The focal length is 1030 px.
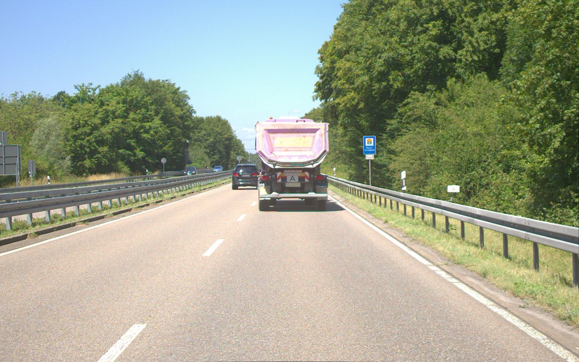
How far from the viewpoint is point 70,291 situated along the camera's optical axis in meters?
12.7

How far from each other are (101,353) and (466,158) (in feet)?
78.6

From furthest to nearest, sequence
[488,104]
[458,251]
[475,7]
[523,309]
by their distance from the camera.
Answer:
[475,7] → [488,104] → [458,251] → [523,309]

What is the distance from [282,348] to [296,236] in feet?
45.2

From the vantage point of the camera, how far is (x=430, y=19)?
49.9m

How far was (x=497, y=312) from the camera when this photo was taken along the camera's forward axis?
1067cm

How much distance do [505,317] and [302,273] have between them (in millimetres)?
4800

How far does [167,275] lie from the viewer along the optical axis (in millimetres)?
14560

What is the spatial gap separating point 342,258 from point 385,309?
621cm

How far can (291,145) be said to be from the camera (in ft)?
114

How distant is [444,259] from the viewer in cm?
1713

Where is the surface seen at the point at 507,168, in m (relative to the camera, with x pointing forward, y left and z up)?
(29.86, -6.37, 0.25)

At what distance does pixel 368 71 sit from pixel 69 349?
49444 millimetres

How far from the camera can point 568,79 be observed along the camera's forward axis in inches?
880

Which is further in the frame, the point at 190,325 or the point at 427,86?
the point at 427,86

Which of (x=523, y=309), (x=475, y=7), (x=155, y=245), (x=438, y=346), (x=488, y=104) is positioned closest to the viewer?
(x=438, y=346)

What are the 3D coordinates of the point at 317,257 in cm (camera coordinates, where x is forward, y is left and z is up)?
(1750, -51, -134)

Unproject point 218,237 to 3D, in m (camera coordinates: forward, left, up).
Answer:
(22.33, 1.49, -1.29)

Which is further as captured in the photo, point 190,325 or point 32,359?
point 190,325

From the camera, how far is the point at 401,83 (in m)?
49.8

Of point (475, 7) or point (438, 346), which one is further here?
point (475, 7)

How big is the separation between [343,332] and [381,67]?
1854 inches

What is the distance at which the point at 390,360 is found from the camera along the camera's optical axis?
8.13m
